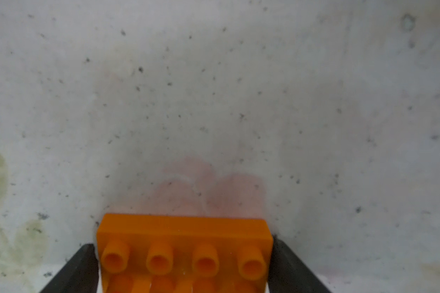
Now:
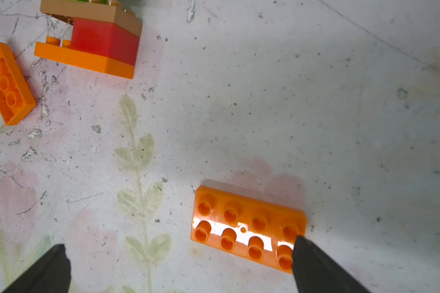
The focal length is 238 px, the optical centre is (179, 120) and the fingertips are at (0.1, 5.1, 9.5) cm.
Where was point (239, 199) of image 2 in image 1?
[172, 228]
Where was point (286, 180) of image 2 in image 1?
[237, 183]
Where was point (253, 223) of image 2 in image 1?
[197, 264]
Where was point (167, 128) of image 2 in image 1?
[21, 129]
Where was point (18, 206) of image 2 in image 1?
out of view
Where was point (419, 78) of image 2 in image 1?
out of view
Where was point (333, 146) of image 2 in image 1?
[304, 122]
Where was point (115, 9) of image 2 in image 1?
out of view
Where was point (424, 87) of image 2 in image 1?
[439, 9]
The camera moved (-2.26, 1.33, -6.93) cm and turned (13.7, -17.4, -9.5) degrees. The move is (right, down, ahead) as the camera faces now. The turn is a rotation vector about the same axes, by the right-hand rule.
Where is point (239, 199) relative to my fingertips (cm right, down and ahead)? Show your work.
In image 1: (172, 228)
Lens distortion: small
With the camera's turn undone = (172, 228) rotated by (-13.7, 17.4, 9.5) degrees = (224, 315)
Disparity in y = 315 − 199 = 116 px
Pixels from centre = 315 − 120 = 195 px
Depth = (focal length × move down − pixels from centre × move ahead) / disparity = (238 × 1.33 − 195 × (-6.93)) / 116 = (316.54 − (-1351.35)) / 116 = 1667.89 / 116 = 14.4 cm
Right of the camera ≈ 3.7 cm
Down from the camera ≈ 4.5 cm
From the fingertips = (right, down, depth) − fingertips = (3.7, 4.5, 14.4) − (0.1, 5.1, 9.5) = (3.6, -0.6, 4.9) cm
Would the fingertips close on that exact spot? no
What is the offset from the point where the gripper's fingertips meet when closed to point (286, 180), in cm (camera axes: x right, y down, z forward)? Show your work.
In image 1: (237, 183)
Lens distortion: small
With the camera's turn undone = (237, 183) rotated by (-13.7, 17.4, 9.5) degrees = (314, 282)
Disparity in y = 282 − 180 = 102 px
Pixels from centre = 282 − 120 = 162 px
Depth = (focal length × move down − pixels from centre × move ahead) / disparity = (238 × 1.33 − 162 × (-6.93)) / 102 = (316.54 − (-1122.66)) / 102 = 1439.2 / 102 = 14.1 cm
Right of the camera ≈ 6.3 cm
Down from the camera ≈ 3.3 cm
From the fingertips = (right, down, depth) − fingertips = (6.3, 3.3, 14.1) − (0.1, 5.1, 9.5) = (6.2, -1.8, 4.6) cm
Would the fingertips close on that exact spot? no
